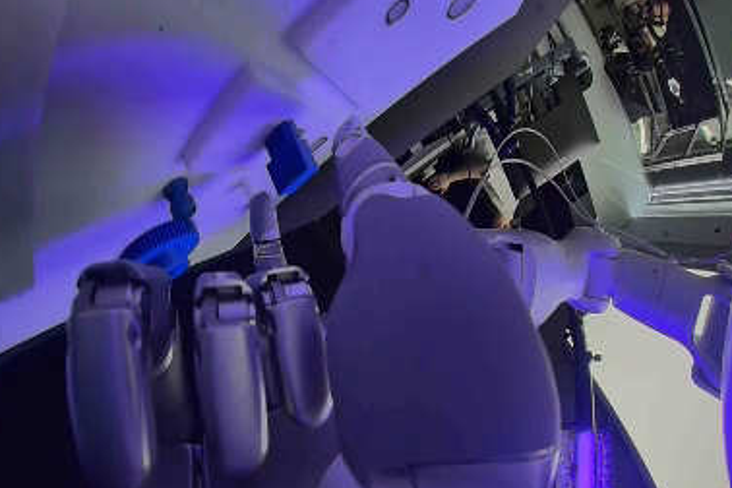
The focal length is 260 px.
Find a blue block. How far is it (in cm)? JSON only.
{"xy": [293, 161], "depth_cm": 12.5}
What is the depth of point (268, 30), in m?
0.077
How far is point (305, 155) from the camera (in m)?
0.124
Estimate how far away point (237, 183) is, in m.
0.172
